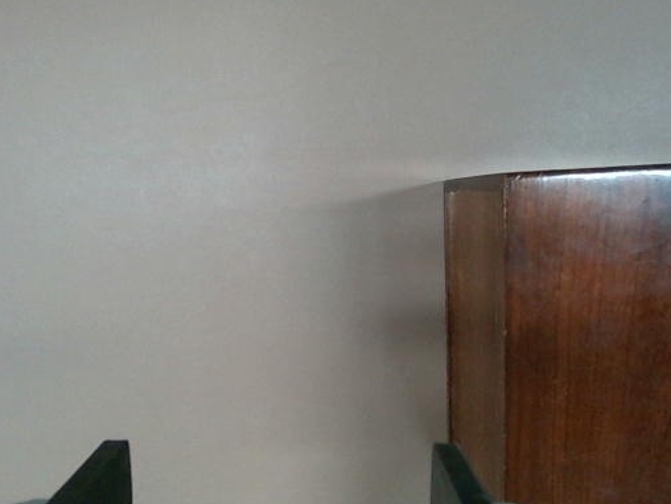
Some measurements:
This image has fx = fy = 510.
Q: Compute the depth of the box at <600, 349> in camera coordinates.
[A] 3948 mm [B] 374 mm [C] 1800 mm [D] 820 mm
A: [B] 374 mm
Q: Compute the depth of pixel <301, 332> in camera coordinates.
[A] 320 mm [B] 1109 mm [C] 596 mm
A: [C] 596 mm
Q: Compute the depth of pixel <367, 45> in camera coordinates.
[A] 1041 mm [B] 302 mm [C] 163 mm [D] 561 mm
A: [D] 561 mm
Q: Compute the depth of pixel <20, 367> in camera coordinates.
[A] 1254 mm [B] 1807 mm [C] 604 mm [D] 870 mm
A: [C] 604 mm
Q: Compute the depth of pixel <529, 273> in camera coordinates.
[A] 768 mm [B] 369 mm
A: [B] 369 mm
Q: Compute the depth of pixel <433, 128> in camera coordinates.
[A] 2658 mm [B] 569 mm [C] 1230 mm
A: [B] 569 mm
